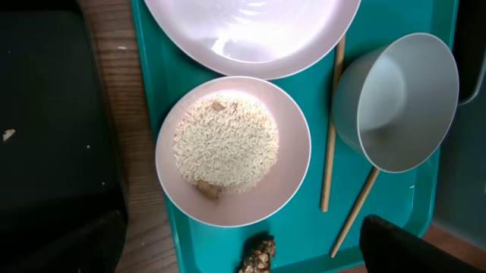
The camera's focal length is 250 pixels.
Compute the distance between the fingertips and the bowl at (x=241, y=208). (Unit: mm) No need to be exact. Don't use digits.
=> One hundred twenty-one millimetres.
